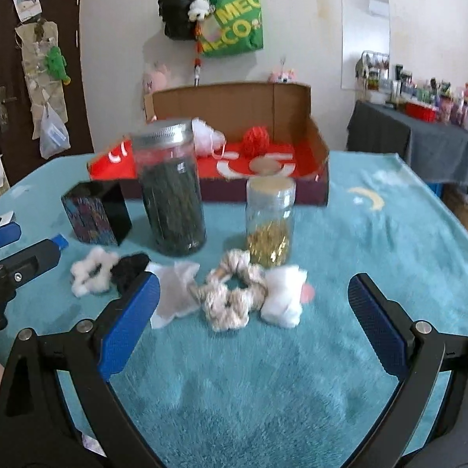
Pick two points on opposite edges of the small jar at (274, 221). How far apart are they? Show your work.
True size ≈ 4.0 cm
Edge pixels: (246, 221), (293, 222)
Size in the image = √((293 − 246)² + (222 − 221)²) = 47 px
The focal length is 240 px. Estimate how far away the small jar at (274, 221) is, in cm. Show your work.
Distance from the camera = focal length × true size ÷ size in the image = 240 × 4.0 ÷ 47 = 20.4 cm
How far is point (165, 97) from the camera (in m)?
0.494
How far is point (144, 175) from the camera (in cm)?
19.1
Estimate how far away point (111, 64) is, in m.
1.229
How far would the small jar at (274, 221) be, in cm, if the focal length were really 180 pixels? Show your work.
Distance from the camera = focal length × true size ÷ size in the image = 180 × 4.0 ÷ 47 = 15.3 cm
